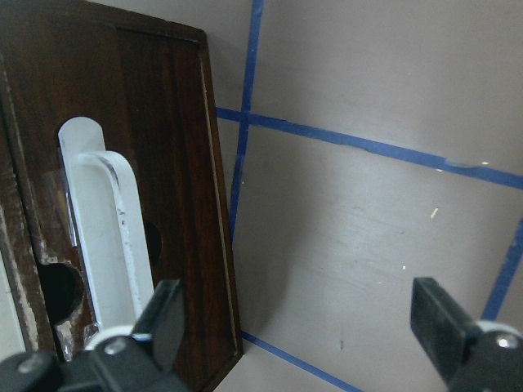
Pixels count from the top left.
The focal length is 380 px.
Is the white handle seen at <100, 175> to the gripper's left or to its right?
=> Left.
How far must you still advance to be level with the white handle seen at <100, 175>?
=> I'd say 7.6cm.
